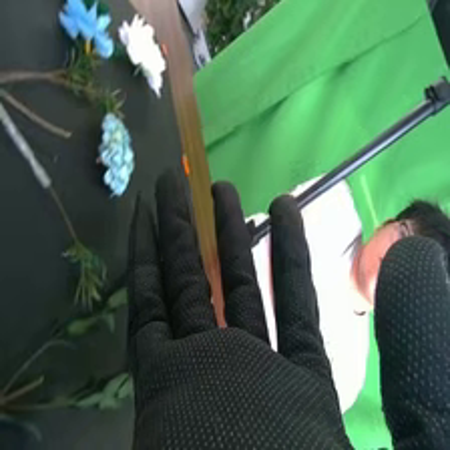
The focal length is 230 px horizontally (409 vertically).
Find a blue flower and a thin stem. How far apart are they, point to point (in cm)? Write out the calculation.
Blue flower: at (115, 151), depth ~ 21.2 cm
Thin stem: at (35, 117), depth ~ 17.6 cm
Gap across the image ~ 4.6 cm
Depth gap = 21.2 - 17.6 = 3.6 cm
Straight-line distance = sqrt(gap across the image**2 + depth gap**2) = sqrt(4.6**2 + 3.6**2) = 5.8 cm
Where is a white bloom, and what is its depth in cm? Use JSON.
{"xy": [137, 37], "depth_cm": 32.0}
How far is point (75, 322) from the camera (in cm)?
16.5
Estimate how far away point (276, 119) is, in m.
1.442
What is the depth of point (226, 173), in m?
1.529
